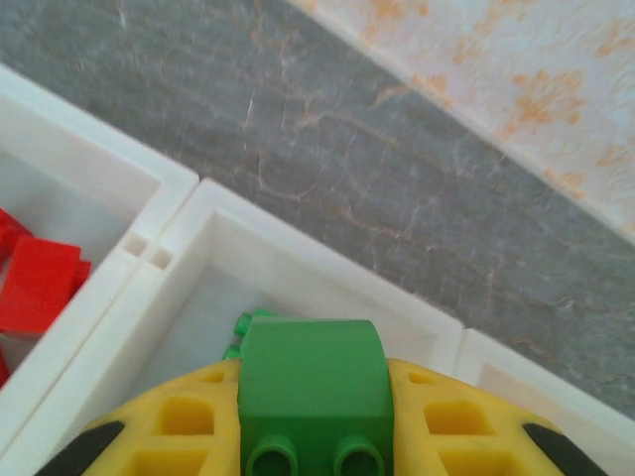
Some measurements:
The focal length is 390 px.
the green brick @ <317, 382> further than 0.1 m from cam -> No.
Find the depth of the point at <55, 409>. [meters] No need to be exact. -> 0.11 m.
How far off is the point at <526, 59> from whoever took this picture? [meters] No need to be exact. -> 0.28 m.
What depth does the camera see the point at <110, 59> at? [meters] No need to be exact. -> 0.24 m.
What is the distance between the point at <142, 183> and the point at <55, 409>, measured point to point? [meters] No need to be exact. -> 0.08 m.
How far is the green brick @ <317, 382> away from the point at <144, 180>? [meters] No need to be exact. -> 0.11 m.
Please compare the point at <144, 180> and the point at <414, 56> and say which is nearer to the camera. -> The point at <144, 180>.
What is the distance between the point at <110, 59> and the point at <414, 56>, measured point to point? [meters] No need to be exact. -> 0.22 m.
